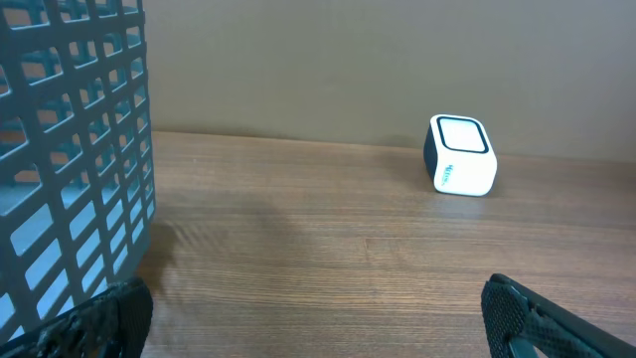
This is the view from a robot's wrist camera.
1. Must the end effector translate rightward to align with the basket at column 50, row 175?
no
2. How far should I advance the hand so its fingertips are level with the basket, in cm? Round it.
~7cm
